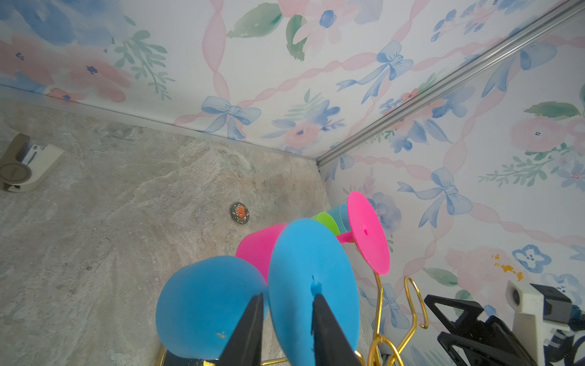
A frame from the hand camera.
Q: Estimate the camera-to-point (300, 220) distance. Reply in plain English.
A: It's roughly 123 millimeters from the lens.
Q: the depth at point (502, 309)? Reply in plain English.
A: Close to 549 millimeters.
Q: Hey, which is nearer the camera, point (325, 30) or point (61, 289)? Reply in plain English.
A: Point (61, 289) sits closer.
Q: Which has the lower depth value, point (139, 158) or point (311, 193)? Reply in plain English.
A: I'd say point (139, 158).
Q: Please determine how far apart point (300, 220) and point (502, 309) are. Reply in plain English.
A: Best guess: 766 millimeters.
